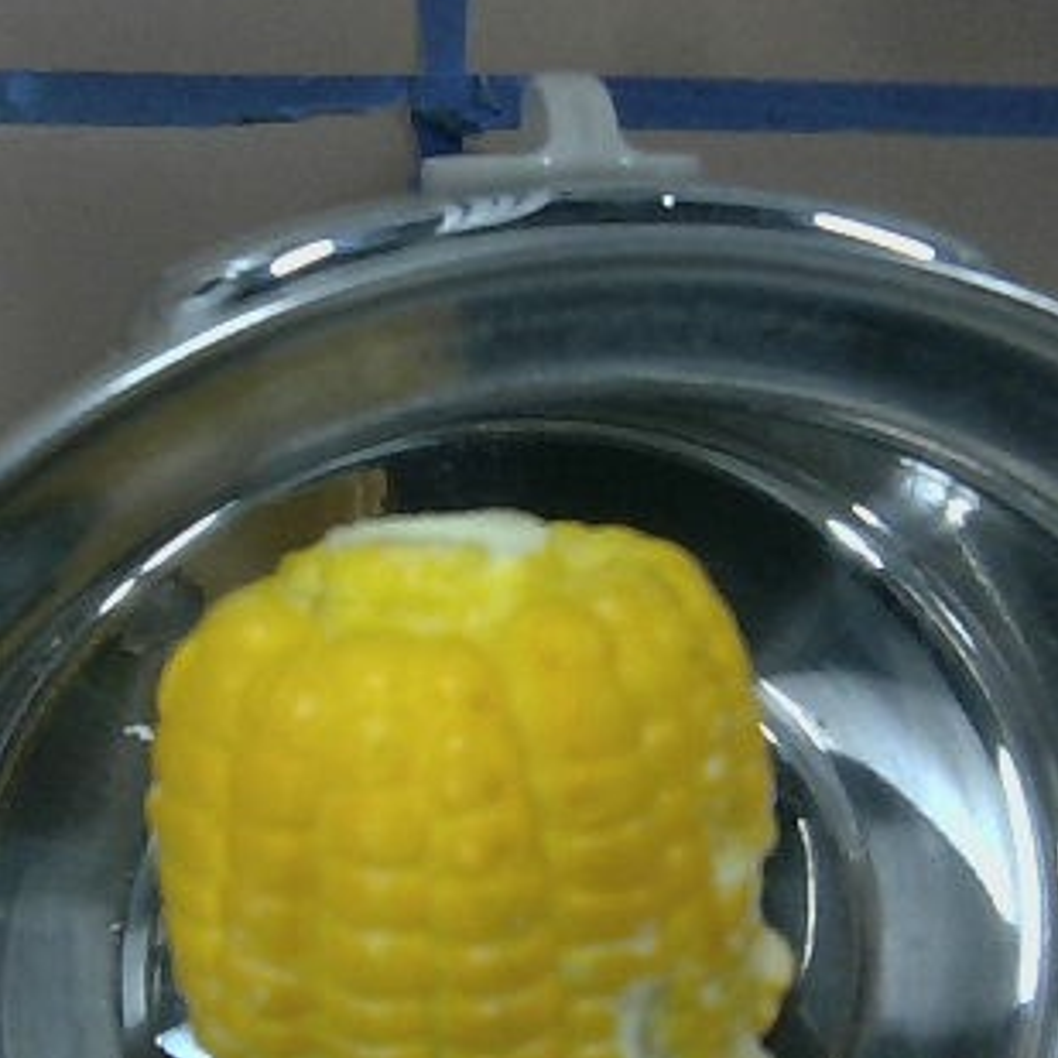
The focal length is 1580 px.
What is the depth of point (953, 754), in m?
0.248
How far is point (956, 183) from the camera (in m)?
0.293
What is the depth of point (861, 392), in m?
0.173
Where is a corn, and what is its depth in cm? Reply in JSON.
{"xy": [467, 785], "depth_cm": 12.3}
